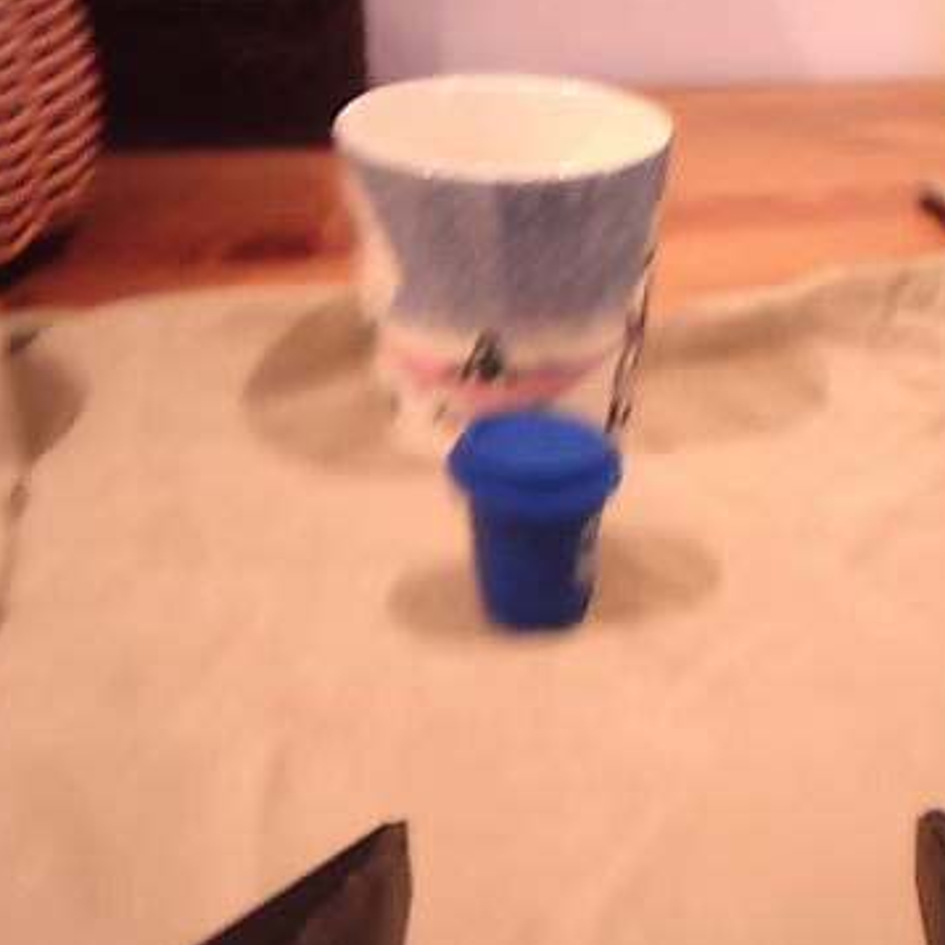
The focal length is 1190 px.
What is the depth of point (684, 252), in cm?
45.4
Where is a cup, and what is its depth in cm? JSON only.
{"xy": [505, 191], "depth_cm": 26.2}
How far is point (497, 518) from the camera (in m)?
0.23
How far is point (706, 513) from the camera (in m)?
0.30
